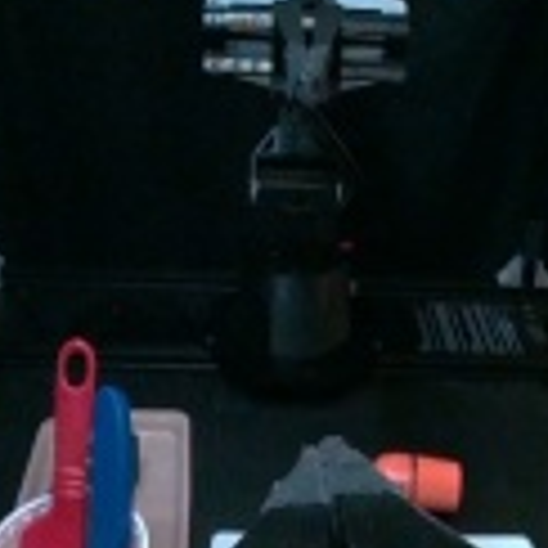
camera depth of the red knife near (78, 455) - 45.8 centimeters
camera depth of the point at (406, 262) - 103.0 centimeters
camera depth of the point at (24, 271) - 104.2 centimeters
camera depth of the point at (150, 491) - 62.3 centimeters
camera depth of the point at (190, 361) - 81.1 centimeters
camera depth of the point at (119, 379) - 78.4 centimeters
